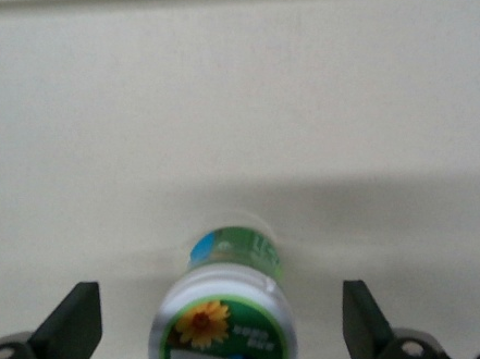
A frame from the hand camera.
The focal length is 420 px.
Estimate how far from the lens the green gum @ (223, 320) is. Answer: approx. 149 mm
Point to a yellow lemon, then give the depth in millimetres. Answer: no yellow lemon in view
